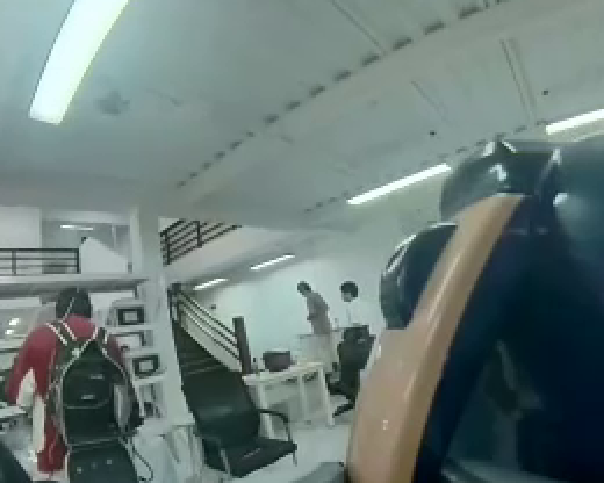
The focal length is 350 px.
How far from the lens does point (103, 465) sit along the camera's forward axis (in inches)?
51.40

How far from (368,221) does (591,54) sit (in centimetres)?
352.4

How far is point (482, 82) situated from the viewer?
2568 millimetres

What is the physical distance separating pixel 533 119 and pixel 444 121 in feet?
3.38

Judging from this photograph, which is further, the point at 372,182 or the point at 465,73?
the point at 372,182

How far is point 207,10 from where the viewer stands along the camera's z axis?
1.76 meters

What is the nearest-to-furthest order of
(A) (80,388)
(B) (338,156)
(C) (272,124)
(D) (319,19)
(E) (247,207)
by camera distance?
(A) (80,388)
(D) (319,19)
(C) (272,124)
(B) (338,156)
(E) (247,207)

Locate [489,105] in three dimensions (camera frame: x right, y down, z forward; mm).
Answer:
(1663, -1330, 2909)

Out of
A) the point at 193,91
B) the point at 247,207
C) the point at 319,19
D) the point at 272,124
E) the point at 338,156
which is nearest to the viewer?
the point at 319,19

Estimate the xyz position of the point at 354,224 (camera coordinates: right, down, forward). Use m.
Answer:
(0.758, -0.268, 5.168)

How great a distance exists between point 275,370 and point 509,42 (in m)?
3.69

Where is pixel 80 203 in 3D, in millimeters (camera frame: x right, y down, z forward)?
(-2017, -387, 3112)

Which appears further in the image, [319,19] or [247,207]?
[247,207]

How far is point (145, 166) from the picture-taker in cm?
324.5

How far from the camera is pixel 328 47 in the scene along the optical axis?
84.83 inches

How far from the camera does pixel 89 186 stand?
3.21 metres

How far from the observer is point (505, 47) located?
2.13 metres

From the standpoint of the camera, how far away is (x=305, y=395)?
12.660 feet

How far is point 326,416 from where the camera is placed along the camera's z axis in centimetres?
355.1

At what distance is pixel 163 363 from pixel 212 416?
2.971 feet

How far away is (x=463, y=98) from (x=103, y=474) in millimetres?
3531

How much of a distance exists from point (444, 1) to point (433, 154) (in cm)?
224.5
